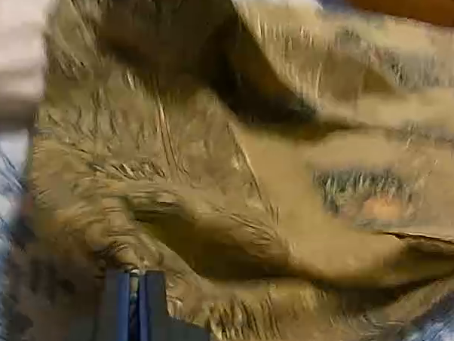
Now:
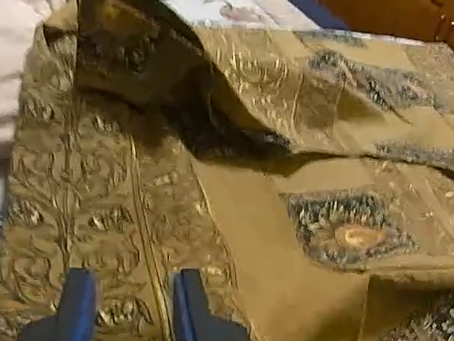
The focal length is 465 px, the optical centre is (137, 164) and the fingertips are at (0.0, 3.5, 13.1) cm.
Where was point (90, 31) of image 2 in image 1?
out of view
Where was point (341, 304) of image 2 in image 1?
[376, 270]
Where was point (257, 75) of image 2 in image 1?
[282, 44]
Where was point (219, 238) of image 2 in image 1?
[256, 191]
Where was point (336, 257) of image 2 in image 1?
[366, 226]
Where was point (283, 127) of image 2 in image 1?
[309, 97]
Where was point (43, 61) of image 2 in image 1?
[68, 15]
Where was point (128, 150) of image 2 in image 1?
[158, 108]
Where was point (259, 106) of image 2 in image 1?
[285, 72]
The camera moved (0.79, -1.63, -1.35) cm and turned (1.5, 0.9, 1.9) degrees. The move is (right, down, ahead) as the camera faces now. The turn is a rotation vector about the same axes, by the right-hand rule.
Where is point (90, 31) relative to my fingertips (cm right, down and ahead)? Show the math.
Match in image 1: out of view, so can't triangulate
Estimated depth ≈ 28.2 cm
Right of the camera ≈ -3.0 cm
Down from the camera ≈ -8.4 cm
Offset = (right, down, depth) − fingertips = (-3.0, -8.4, 28.2) − (0.0, 3.5, 13.1) = (-3.0, -11.9, 15.1) cm
Between the fingers? no
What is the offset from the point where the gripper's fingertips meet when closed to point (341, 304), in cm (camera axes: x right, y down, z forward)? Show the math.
Match in image 1: (376, 270)
Lens distortion: too large to triangulate
Estimated depth ≈ 19.2 cm
Right of the camera ≈ 9.3 cm
Down from the camera ≈ 6.4 cm
Offset = (right, down, depth) − fingertips = (9.3, 6.4, 19.2) − (0.0, 3.5, 13.1) = (9.3, 2.9, 6.1) cm
Between the fingers? no
